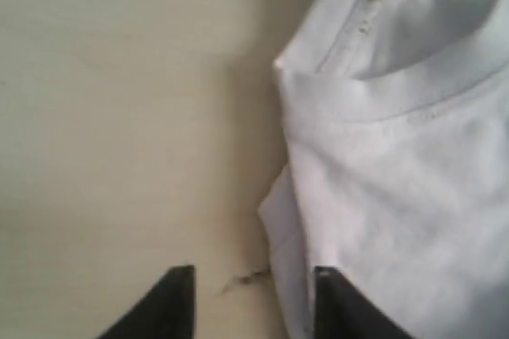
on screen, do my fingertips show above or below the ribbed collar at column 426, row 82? In the photo, the fingertips are below the ribbed collar at column 426, row 82.
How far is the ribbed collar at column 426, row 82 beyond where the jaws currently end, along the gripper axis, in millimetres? That'd be 88 mm.
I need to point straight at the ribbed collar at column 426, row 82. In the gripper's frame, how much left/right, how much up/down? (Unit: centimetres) Move 7 cm right and 4 cm up.
